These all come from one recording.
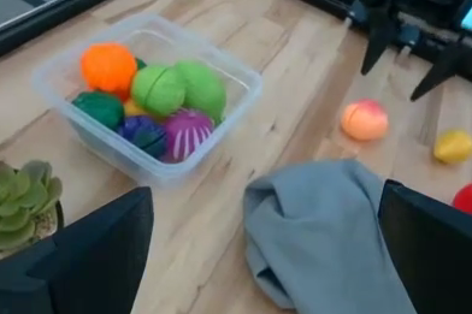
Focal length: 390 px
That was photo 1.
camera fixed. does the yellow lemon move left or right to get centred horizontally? left
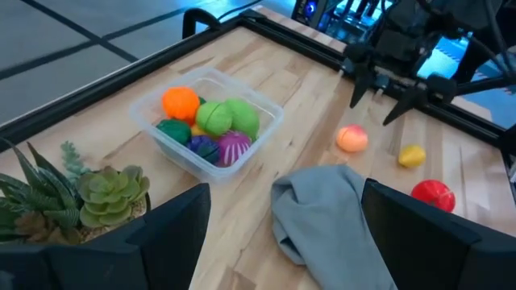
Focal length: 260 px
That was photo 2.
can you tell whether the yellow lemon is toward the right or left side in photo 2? right
